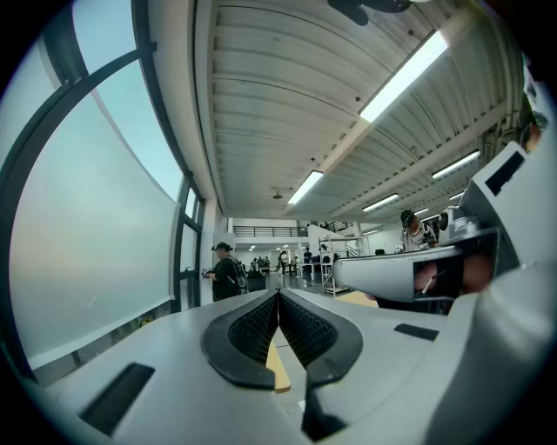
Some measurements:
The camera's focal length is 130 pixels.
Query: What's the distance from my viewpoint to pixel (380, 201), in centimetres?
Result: Around 295.5 cm.
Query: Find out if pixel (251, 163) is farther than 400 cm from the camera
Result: No
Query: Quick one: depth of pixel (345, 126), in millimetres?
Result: Depth: 1386 mm.
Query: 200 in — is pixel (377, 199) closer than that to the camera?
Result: Yes
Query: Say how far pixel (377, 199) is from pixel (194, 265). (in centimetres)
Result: Around 500.3 cm, point to point.
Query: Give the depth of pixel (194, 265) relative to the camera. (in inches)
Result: I'd estimate 83.9 in.
